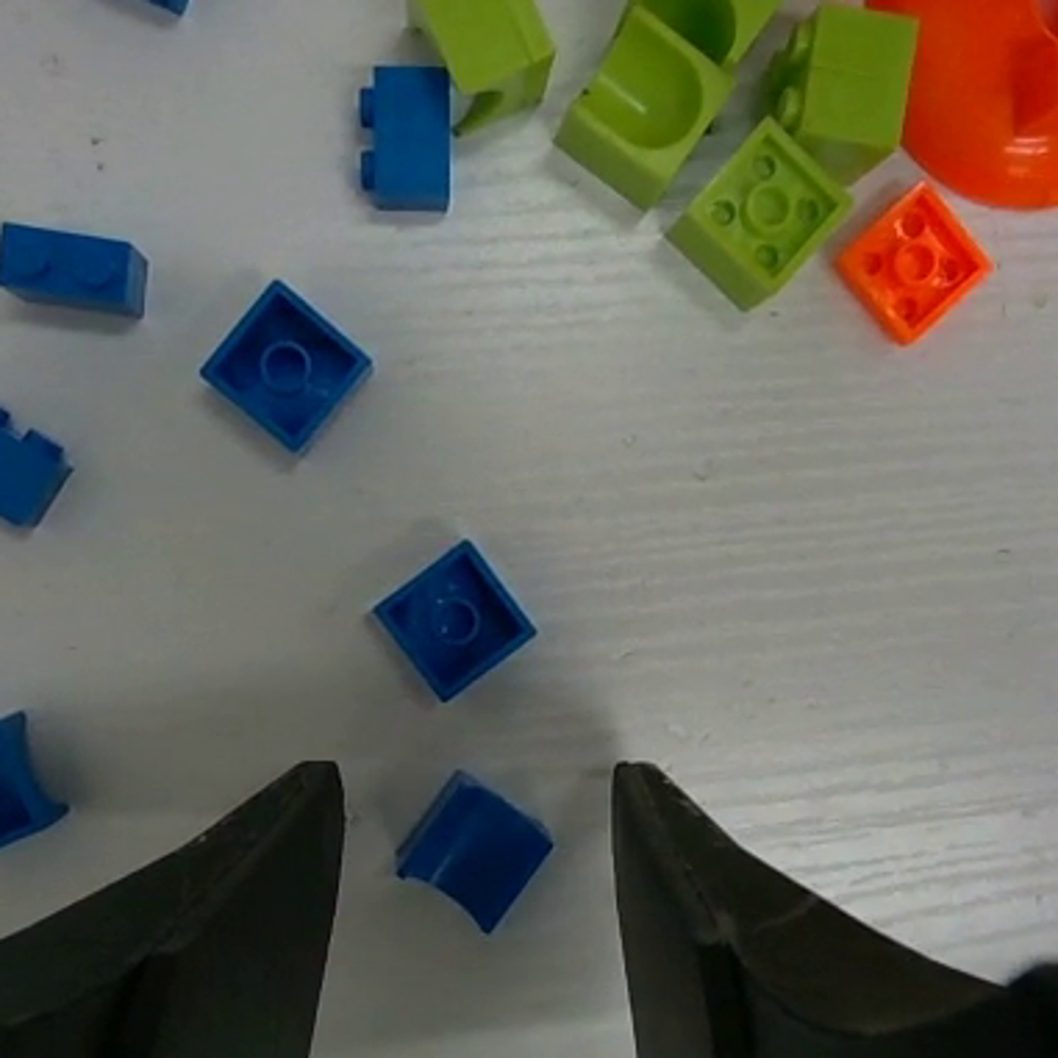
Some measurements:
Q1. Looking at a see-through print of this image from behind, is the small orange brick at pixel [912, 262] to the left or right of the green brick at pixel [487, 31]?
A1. left

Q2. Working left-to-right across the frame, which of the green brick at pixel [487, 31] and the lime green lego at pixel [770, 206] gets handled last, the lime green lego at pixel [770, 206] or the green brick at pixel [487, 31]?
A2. the lime green lego

